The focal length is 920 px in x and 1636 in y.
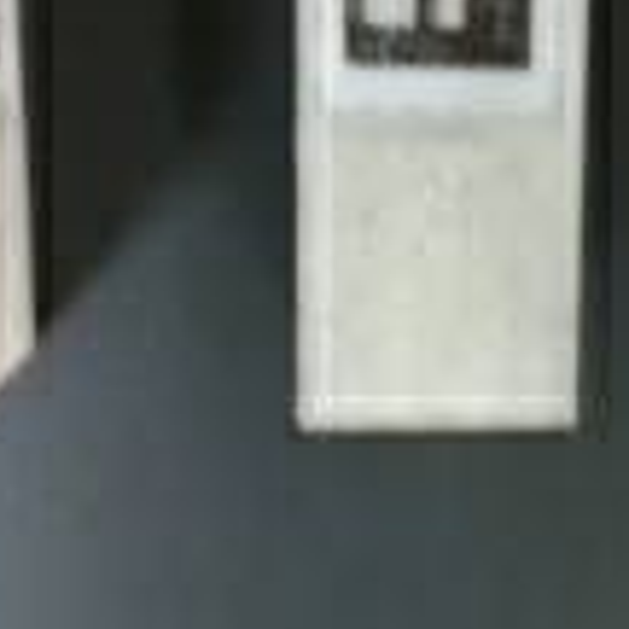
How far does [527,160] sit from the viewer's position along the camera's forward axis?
9.6cm

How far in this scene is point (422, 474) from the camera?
13.0 centimetres

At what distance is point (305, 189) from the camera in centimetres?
9.7

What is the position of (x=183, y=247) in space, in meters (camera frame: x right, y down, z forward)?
(-0.018, -0.005, 0.128)

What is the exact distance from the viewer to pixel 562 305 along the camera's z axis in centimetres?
9.7

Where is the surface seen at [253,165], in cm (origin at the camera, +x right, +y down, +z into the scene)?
(-0.8, -1.1, 12.7)

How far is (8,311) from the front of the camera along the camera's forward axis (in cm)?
11.8

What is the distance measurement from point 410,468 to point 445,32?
4.6 cm

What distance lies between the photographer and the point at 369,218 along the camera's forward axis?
96 mm

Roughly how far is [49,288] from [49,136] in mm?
11

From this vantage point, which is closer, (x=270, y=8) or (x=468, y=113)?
(x=468, y=113)

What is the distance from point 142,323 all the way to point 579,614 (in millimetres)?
67

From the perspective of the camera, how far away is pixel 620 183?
127 millimetres

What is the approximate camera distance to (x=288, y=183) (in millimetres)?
127

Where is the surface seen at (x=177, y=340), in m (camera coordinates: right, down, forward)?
(-0.019, 0.002, 0.129)

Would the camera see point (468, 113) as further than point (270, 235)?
No

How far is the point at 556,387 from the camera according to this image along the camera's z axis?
0.319 ft

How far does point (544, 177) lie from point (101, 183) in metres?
0.061

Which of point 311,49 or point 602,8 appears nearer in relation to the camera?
point 311,49

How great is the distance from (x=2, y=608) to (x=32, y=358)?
0.067ft
